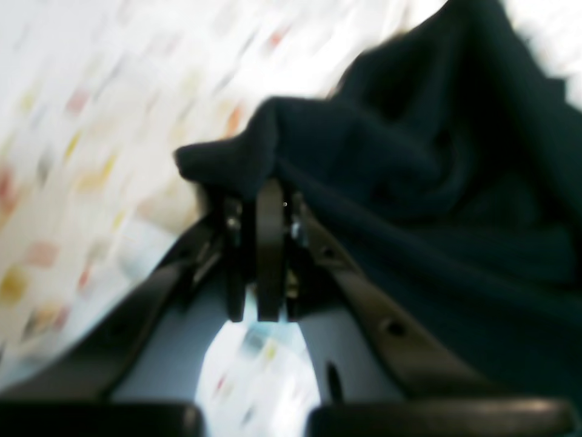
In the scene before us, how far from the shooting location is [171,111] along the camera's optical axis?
19.1cm

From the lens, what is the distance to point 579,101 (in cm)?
27.3

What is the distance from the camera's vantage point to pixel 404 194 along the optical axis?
183 mm

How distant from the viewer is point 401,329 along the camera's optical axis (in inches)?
2.55

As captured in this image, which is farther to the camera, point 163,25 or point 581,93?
point 581,93

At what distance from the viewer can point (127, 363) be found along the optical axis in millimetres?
51

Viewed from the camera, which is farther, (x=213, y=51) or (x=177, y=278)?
(x=213, y=51)

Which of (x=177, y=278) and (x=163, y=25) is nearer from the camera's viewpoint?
(x=177, y=278)

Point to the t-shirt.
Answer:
[471, 182]

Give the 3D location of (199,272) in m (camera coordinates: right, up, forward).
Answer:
(-0.023, -0.013, 0.080)

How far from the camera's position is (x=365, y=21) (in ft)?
0.792

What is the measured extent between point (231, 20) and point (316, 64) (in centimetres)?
6.4

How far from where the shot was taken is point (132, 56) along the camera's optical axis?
193 mm

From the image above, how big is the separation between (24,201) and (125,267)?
63mm

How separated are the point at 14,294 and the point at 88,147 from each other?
0.275 ft

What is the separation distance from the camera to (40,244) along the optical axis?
0.511ft

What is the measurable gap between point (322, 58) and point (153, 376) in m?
0.221

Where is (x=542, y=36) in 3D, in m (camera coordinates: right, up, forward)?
(0.199, 0.145, 0.281)
